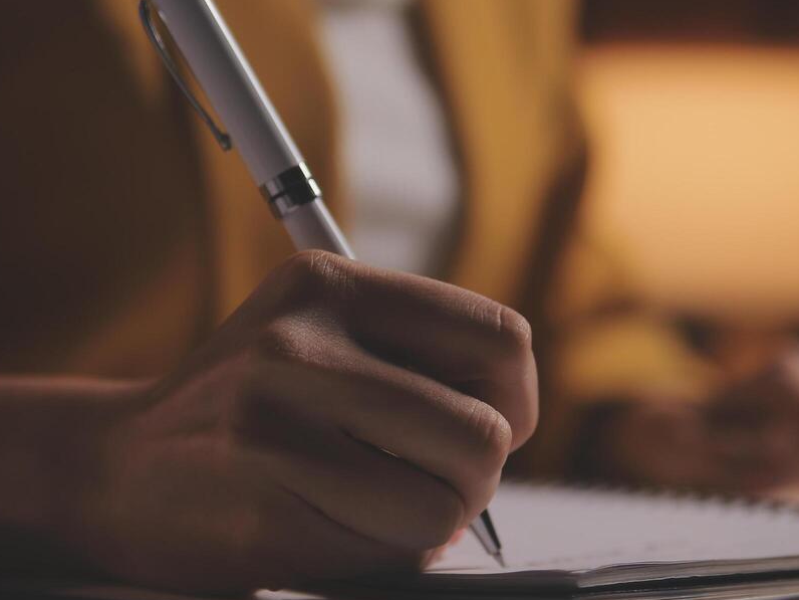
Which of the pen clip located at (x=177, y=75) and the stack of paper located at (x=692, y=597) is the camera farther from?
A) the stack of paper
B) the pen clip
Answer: B)
